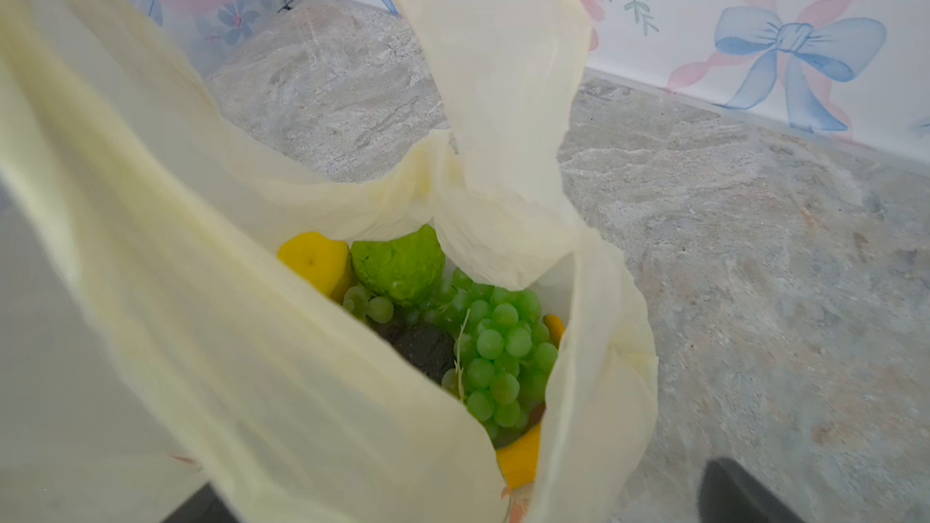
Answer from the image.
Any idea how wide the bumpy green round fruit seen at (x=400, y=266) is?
about 2.6 inches
